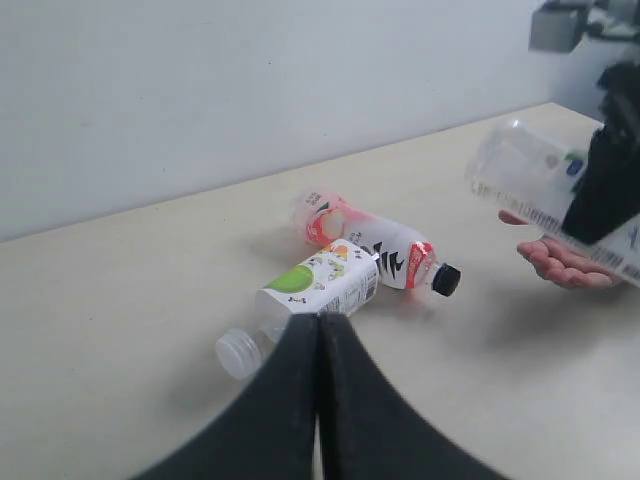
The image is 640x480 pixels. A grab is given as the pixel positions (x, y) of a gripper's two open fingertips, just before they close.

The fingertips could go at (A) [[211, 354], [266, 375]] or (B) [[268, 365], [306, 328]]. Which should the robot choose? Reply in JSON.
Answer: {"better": "A", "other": "finger_hits_object"}

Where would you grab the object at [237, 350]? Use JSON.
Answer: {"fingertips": [[214, 384], [263, 344]]}

